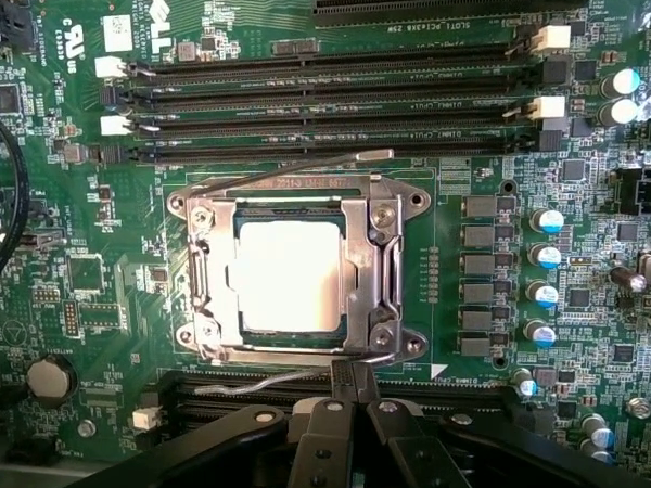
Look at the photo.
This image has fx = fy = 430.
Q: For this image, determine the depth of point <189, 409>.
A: 177 millimetres
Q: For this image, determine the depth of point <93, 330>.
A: 185 millimetres
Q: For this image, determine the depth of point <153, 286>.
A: 178 millimetres
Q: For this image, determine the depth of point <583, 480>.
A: 74 millimetres
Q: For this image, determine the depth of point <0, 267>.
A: 160 millimetres
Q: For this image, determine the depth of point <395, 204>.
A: 155 millimetres
